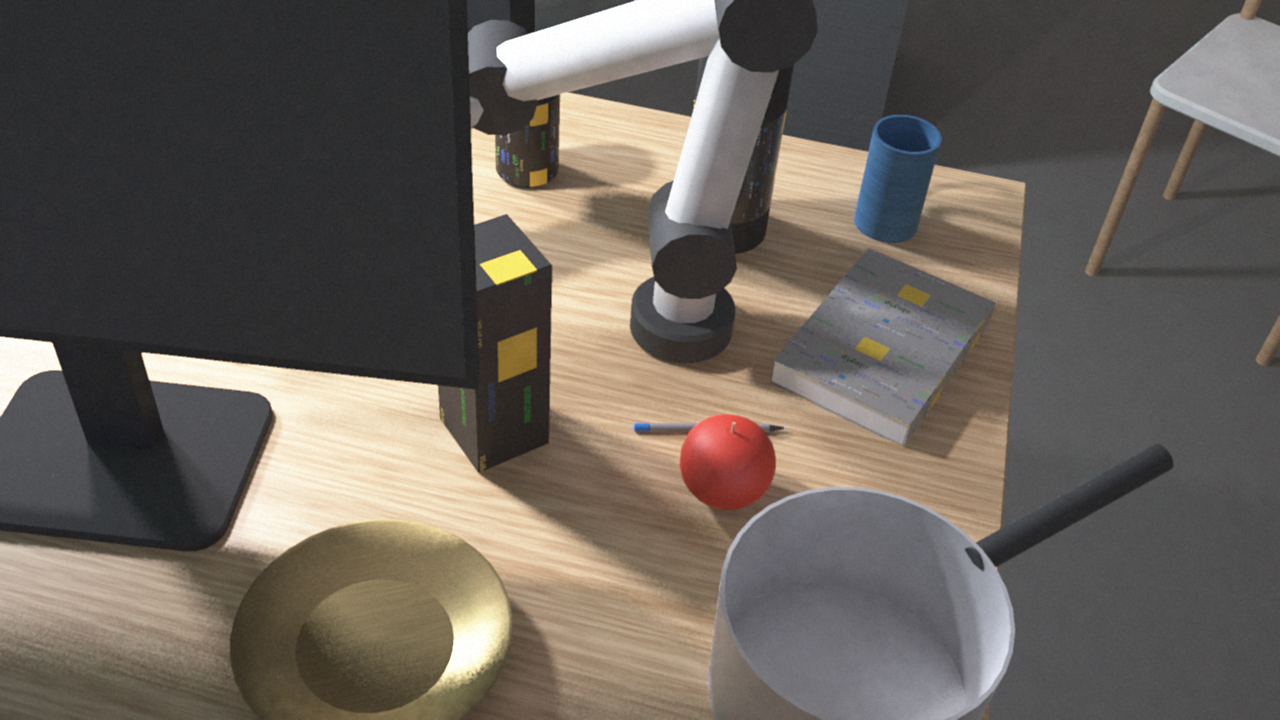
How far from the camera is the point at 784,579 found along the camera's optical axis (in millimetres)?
1013

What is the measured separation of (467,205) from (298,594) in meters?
0.339

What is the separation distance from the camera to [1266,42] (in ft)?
8.498

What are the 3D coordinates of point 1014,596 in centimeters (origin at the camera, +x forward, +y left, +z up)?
(214.9, -61.8, -39.1)

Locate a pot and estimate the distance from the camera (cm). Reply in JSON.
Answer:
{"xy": [878, 603], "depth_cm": 101.7}

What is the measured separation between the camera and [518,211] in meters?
1.346

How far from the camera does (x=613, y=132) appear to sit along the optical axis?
4.784 ft

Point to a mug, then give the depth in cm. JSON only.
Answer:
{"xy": [896, 178], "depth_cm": 129.1}

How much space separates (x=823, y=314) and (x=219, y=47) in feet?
2.046

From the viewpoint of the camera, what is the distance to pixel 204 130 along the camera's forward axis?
83.0cm

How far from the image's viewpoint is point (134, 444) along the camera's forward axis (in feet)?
3.514

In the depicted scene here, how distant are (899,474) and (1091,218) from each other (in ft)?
6.541

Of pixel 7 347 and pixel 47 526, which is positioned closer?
pixel 47 526

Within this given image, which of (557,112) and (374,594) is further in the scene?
(557,112)

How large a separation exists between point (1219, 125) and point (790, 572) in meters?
1.782

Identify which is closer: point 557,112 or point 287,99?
point 287,99

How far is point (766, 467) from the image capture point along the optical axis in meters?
1.043

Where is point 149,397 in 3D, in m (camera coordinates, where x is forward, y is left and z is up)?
(1.056, 0.398, -0.030)

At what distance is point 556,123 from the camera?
4.382 feet
